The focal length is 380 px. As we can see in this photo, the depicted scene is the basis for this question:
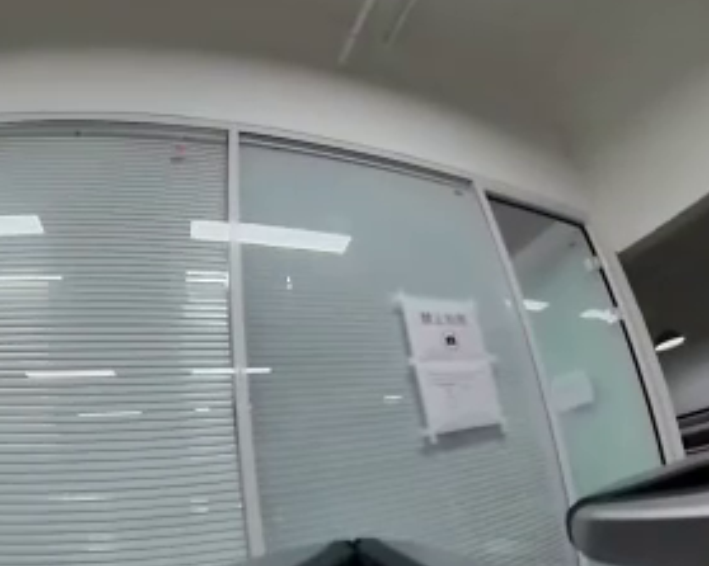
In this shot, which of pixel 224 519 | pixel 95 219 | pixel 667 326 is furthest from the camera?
pixel 667 326

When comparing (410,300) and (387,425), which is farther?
(410,300)

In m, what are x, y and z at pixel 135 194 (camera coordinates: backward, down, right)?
(-1.080, -0.292, -0.660)

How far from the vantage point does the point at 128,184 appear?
1088 mm

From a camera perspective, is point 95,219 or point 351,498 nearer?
point 351,498

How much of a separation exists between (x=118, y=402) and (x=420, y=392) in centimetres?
82.0

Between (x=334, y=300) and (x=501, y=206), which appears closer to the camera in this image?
(x=334, y=300)

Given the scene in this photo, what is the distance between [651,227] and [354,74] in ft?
5.863

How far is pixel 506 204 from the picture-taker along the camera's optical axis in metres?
1.892

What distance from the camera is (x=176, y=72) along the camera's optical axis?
4.677 feet

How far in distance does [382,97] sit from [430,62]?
72.9cm

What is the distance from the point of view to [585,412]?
55.95 inches

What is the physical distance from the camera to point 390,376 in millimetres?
1083

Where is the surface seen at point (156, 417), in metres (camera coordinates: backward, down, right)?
(-0.783, 0.302, -0.463)

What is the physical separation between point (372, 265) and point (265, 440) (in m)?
0.666

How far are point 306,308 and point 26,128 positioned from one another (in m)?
1.162

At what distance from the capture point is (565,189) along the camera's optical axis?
7.199ft

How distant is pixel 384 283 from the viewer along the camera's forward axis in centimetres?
125.6

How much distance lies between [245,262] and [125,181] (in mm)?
476

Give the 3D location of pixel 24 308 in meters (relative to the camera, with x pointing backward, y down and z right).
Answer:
(-0.777, 0.031, -0.829)

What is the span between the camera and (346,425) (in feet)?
3.139

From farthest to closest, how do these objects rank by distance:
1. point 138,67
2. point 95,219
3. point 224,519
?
point 138,67
point 95,219
point 224,519

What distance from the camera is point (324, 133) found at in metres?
1.535
